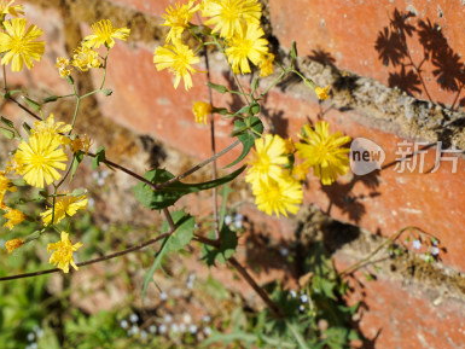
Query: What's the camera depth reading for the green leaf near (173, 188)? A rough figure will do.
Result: Approx. 53 cm.
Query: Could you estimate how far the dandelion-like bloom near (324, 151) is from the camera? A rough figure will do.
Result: Approx. 51 cm.
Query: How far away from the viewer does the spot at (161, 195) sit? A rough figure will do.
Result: Approx. 53 cm.
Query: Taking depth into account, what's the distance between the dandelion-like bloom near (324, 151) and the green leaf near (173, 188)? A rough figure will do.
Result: Approx. 6 cm.
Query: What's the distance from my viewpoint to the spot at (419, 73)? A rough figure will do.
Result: Approx. 51 cm.
